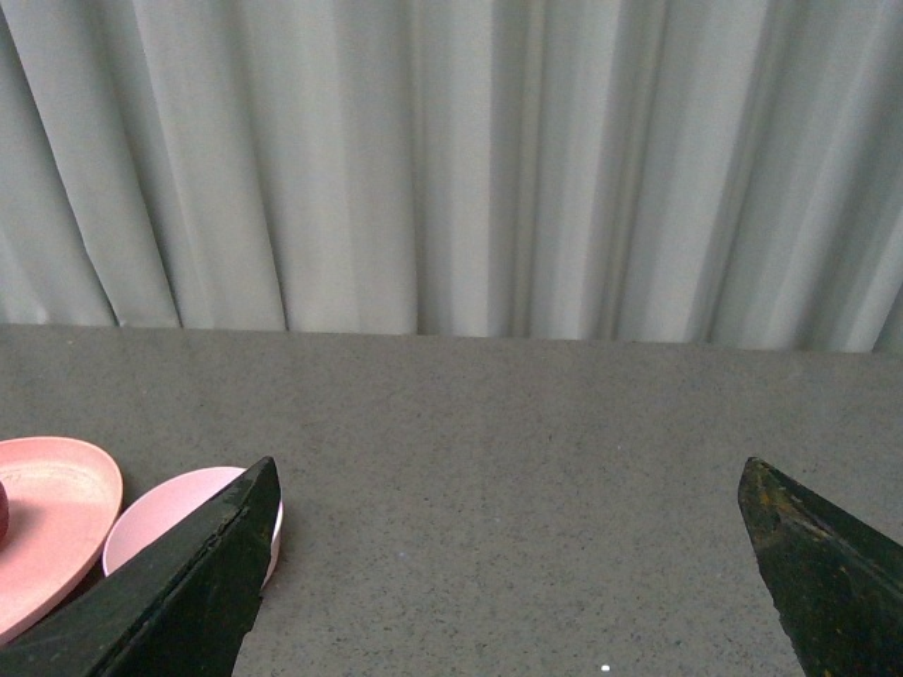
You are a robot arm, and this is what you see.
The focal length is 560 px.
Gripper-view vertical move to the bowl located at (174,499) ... down
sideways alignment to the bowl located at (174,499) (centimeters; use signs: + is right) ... -22
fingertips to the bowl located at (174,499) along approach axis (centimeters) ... 24
